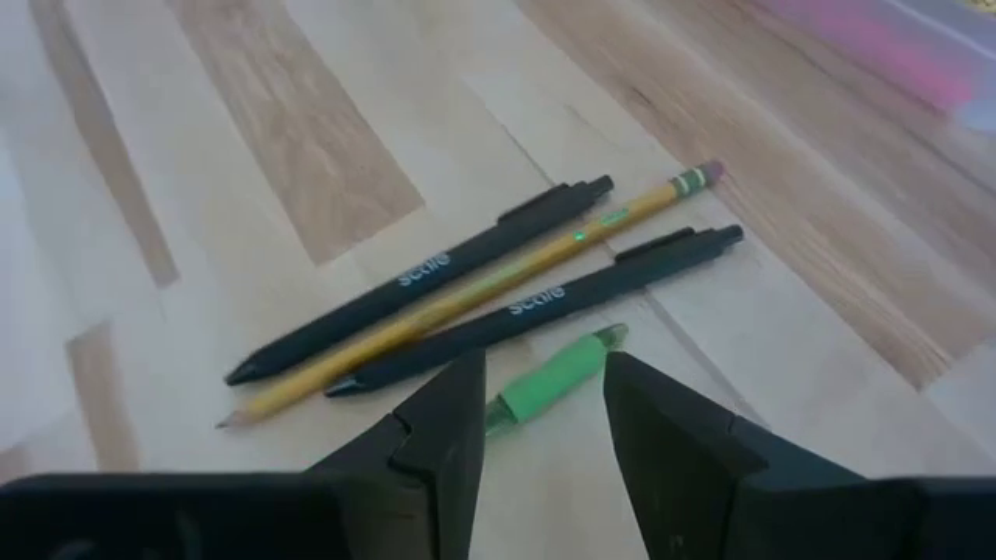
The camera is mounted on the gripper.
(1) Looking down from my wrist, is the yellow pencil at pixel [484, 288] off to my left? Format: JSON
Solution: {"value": true}
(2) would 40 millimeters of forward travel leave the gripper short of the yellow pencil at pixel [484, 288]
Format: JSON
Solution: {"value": true}
